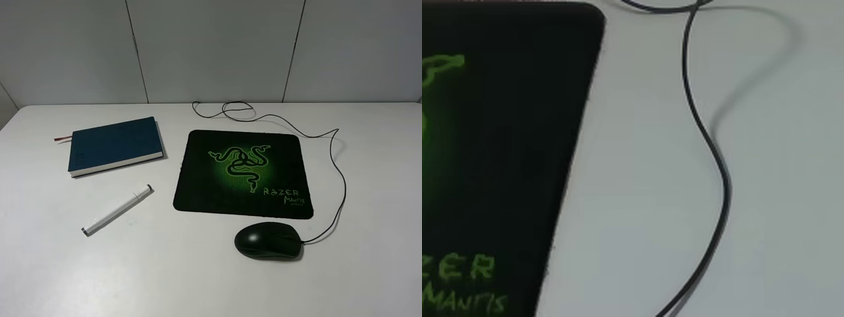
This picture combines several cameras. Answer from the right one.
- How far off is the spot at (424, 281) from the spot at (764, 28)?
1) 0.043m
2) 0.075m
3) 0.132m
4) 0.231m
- 4
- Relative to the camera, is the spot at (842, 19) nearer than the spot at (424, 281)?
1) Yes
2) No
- 2
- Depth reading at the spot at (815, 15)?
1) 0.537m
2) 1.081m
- 1
